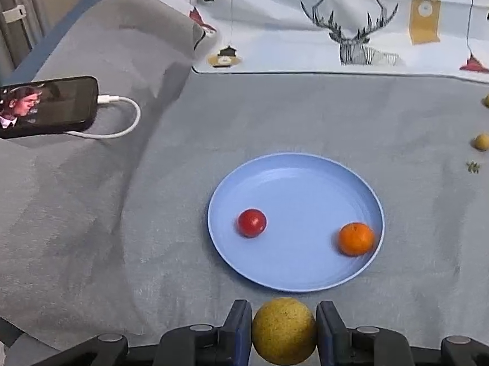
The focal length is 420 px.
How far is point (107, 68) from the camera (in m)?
0.432
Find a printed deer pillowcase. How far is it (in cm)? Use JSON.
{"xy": [410, 21], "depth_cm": 73.4}
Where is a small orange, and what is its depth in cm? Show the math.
Location: (356, 239)
Endpoints: (335, 239), (376, 239)
Apparent size = 376 − 335 = 41 px
Actual size ≈ 4.4 cm
Depth = focal length × actual size / apparent size = 420 × 4.4 / 41 = 45.1 cm
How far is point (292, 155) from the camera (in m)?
0.525
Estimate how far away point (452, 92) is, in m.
0.668
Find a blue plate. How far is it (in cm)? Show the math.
Location: (298, 189)
Endpoints: (209, 202), (379, 244)
Apparent size = √((379 − 209)² + (244 − 202)²) = 175 px
Actual size ≈ 19.9 cm
Depth = focal length × actual size / apparent size = 420 × 19.9 / 175 = 47.8 cm
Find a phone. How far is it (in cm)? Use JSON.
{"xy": [27, 108], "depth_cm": 35.0}
